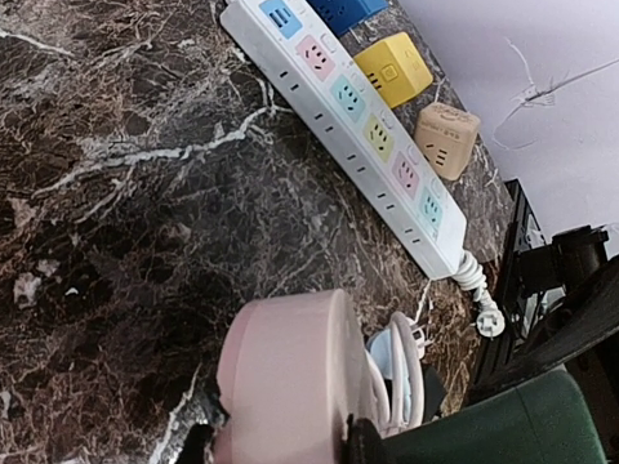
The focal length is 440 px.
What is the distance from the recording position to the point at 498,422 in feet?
0.32

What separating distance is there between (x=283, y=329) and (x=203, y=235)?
151 millimetres

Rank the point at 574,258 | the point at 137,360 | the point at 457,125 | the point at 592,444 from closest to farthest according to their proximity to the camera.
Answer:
the point at 592,444 → the point at 137,360 → the point at 457,125 → the point at 574,258

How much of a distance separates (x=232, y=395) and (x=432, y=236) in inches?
12.14

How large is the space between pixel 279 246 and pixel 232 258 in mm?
39

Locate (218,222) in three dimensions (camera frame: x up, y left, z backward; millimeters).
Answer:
(6, 54, -259)

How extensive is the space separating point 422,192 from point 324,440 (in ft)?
1.06

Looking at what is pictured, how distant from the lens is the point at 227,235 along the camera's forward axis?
0.855 ft

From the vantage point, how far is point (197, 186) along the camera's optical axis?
25.4cm

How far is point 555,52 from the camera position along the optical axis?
1.913ft

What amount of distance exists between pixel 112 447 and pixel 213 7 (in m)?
0.30

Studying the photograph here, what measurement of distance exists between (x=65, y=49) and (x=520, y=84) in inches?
26.10

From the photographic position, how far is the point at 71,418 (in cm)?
16.9

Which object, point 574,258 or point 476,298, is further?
point 574,258

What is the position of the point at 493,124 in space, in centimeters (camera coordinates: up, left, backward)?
(18.1, -31.7, -70.1)

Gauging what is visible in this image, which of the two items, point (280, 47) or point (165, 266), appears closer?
point (165, 266)

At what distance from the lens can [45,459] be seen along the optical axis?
154mm

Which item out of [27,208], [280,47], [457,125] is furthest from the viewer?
[457,125]

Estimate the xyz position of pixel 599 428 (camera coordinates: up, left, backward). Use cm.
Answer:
(-8.5, -12.5, -15.1)

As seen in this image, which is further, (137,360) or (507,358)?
(507,358)

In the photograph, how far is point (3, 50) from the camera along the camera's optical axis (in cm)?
18.0

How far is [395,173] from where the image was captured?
1.182 feet

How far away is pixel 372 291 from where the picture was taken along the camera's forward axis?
0.34m
